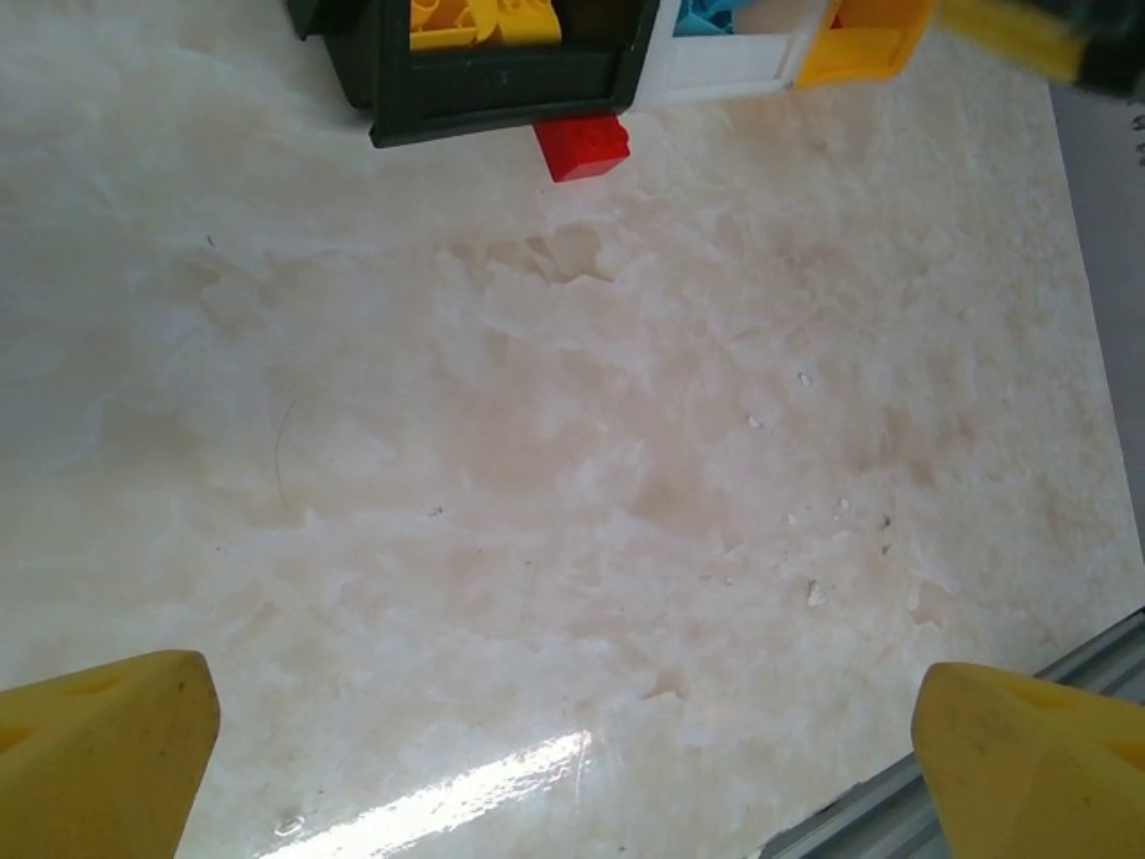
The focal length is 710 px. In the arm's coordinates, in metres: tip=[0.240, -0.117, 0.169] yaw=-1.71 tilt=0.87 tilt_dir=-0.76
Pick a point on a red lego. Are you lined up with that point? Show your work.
Red lego: pixel (582, 147)
Where the gripper would land if lowered vertically: (279, 629)
Gap right in the picture ≈ 0.099 m
Gap up in the picture ≈ 0.196 m
Picture right, in the arm's axes = (cos(yaw), sin(yaw)) = (cos(-1.71), sin(-1.71)) = (-0.139, -0.990)
Picture up, in the arm's axes = (-sin(yaw), cos(yaw)) = (0.990, -0.139)
Move = gap right · picture right + gap up · picture up = 0.099 · (-0.139, -0.990) + 0.196 · (0.990, -0.139) = (0.180, -0.125) m
New position = tip + move = (0.240, -0.117) + (0.180, -0.125) = (0.420, -0.242) m
Distance to move = √(0.180² + (-0.125)²) = 0.219 m
Lined up (within 0.02 m)? 0.219 ≥ 0.02, so no
